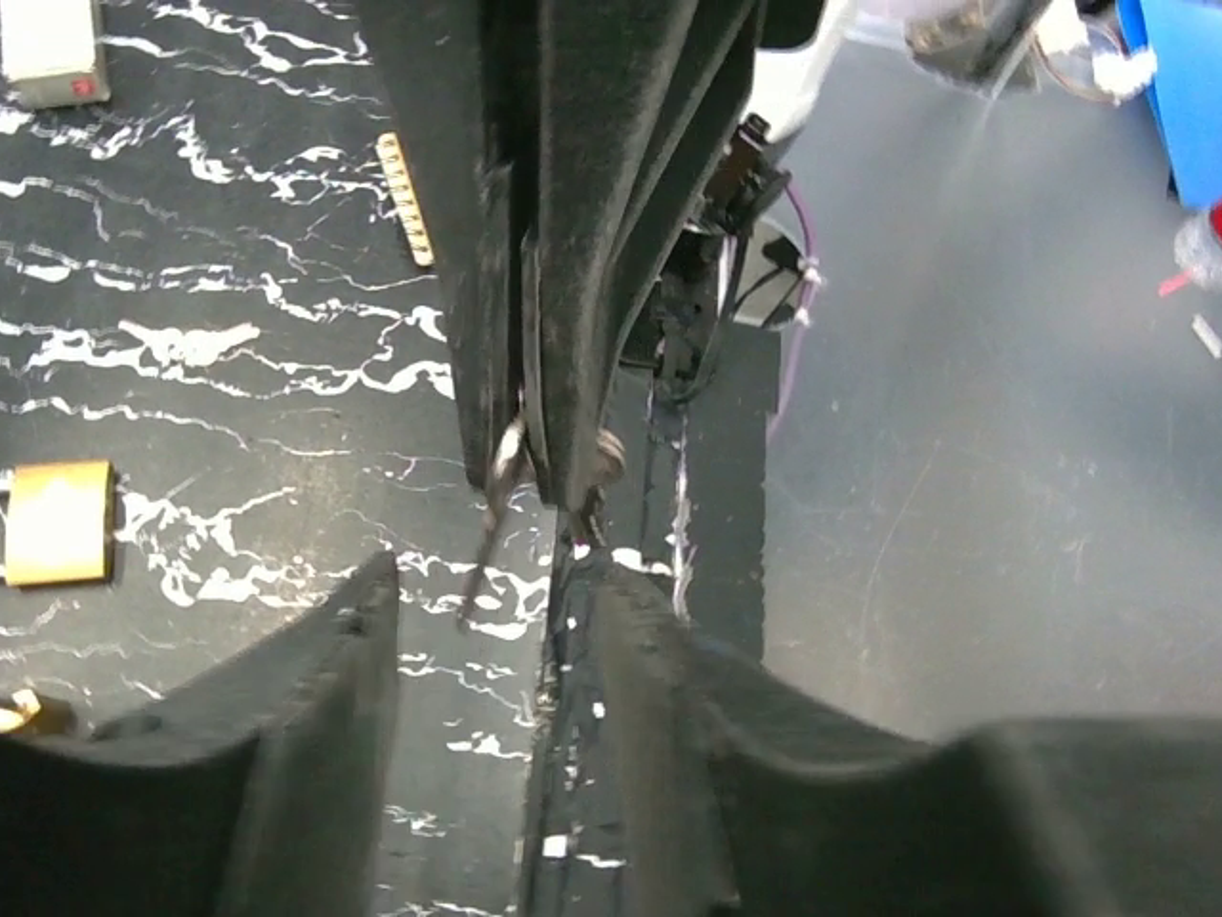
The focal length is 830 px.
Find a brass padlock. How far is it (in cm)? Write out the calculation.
Pixel: (58, 514)
Edges: (11, 476), (19, 585)
Span in pixels = sqrt((19 - 11)^2 + (585 - 476)^2) = 109 px
True span: about 6.1 cm
Distance from the camera = focal length * true span / span in pixels = 830 * 6.1 / 109 = 46.4 cm
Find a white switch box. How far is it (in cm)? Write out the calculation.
Pixel: (41, 75)
Edges: (2, 55), (101, 48)
Span in pixels = sqrt((101 - 2)^2 + (55 - 48)^2) = 99 px
True span: about 6.2 cm
Distance from the camera = focal length * true span / span in pixels = 830 * 6.2 / 99 = 52.0 cm
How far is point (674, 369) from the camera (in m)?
0.540
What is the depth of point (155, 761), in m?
0.053
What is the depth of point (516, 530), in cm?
49.5
